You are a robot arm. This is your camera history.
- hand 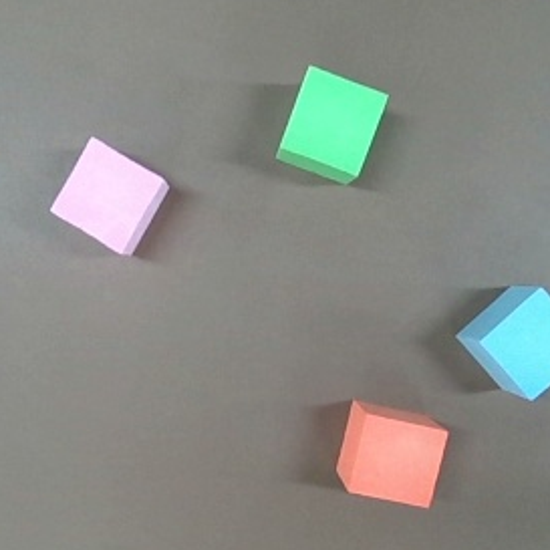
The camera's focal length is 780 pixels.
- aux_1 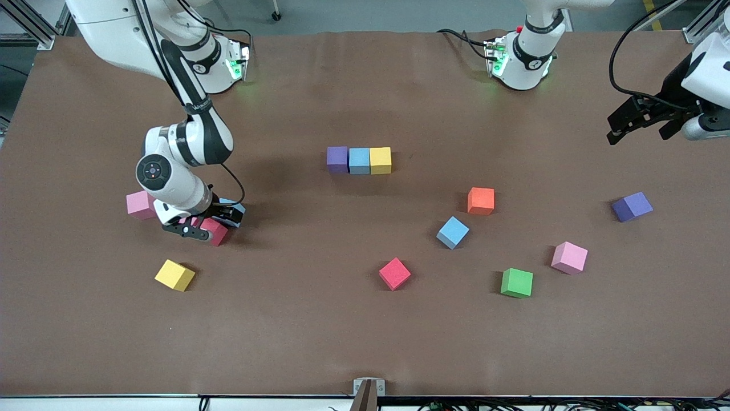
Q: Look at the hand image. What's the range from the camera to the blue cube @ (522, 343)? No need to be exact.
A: I'd say 22 inches.
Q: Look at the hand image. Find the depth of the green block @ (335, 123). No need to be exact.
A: Around 22 inches.
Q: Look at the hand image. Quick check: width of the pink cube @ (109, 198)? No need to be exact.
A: Just about 3 inches.
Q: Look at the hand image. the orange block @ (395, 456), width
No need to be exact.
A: I'd estimate 3 inches.
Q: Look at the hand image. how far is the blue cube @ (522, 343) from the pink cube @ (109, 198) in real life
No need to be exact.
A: approx 12 inches
